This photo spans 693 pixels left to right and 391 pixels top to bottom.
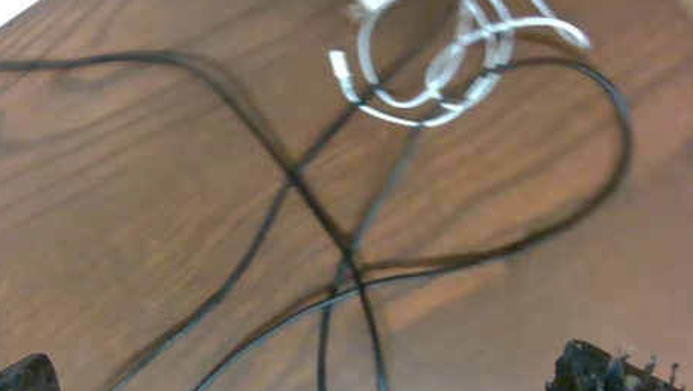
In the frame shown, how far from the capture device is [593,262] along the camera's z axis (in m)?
0.320

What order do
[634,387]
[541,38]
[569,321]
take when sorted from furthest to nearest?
[541,38] > [569,321] > [634,387]

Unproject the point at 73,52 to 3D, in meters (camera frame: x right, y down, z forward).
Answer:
(-0.211, -0.111, 0.365)

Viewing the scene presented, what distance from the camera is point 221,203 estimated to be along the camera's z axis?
13.41 inches

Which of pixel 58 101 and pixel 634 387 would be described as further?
pixel 58 101

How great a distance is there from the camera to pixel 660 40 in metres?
0.338

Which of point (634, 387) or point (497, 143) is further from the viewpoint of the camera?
point (497, 143)

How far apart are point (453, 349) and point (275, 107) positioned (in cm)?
20.1

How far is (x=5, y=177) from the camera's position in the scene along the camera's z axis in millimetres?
354

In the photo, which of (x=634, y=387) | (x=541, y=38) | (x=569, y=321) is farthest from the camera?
(x=541, y=38)

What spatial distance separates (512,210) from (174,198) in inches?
9.04

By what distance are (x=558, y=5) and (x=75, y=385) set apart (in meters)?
0.423

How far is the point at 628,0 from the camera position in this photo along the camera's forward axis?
0.343 meters

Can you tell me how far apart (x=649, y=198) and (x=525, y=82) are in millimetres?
104

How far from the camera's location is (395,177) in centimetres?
33.5

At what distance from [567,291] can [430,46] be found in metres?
0.182

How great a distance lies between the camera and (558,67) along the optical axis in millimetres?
339

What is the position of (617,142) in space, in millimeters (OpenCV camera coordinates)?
(169, -33, 330)

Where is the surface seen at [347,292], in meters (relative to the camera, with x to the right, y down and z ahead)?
(0.000, 0.065, 0.326)

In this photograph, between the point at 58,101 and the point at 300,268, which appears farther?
the point at 58,101

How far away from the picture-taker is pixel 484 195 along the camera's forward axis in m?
0.330

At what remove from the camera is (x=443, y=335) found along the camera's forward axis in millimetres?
319

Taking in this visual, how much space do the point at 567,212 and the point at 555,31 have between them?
11.9 cm
